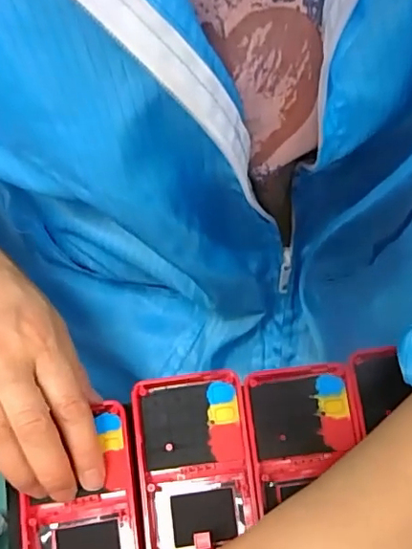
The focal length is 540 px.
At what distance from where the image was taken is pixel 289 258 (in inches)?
14.43

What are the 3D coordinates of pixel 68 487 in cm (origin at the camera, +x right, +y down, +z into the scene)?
(-7.4, 11.4, 27.9)

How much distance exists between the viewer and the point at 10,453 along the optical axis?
0.875ft

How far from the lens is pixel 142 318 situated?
0.420m

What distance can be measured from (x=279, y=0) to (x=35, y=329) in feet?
0.619

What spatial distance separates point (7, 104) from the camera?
249 millimetres

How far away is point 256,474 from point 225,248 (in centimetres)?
13.3

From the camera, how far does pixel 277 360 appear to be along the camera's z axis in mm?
409

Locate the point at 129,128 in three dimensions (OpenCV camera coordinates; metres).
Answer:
(-0.029, -0.055, 0.237)

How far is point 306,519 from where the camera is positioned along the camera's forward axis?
0.701 feet

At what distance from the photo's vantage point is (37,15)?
0.219m

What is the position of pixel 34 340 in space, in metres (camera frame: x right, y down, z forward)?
(-0.089, 0.037, 0.291)

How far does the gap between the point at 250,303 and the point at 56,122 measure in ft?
0.595

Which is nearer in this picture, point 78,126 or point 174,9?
point 174,9

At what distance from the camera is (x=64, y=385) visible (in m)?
0.288

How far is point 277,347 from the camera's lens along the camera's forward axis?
408 millimetres

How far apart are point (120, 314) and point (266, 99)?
0.758 ft

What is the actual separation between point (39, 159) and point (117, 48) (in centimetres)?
6.7

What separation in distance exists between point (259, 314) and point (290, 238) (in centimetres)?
6.0
